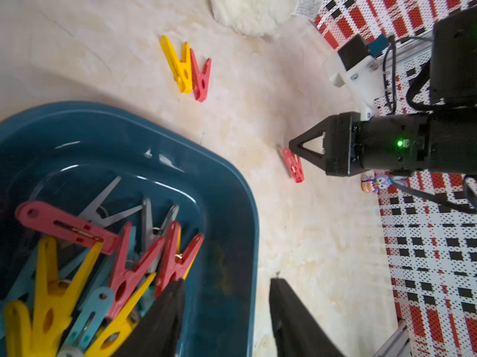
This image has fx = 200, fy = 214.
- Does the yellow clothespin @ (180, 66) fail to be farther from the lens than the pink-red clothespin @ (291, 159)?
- yes
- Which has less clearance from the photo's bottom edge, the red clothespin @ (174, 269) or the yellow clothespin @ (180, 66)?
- the red clothespin
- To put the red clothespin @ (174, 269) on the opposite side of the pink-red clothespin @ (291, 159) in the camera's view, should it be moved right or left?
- right
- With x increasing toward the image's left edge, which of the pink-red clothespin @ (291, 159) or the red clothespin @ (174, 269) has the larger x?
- the red clothespin
